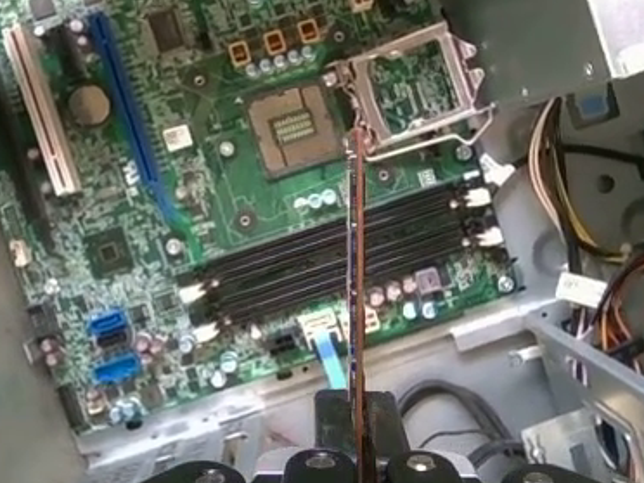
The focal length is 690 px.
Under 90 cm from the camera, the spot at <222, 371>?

yes

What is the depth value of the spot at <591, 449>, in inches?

About 12.9 in.

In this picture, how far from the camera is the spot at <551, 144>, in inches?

Estimated at 13.9 in.

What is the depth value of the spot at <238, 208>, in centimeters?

35.2 cm, roughly.

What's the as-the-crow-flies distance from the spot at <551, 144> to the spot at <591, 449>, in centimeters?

Straight line: 15.0 cm.

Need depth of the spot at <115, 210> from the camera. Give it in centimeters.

Maybe 34.9 cm.

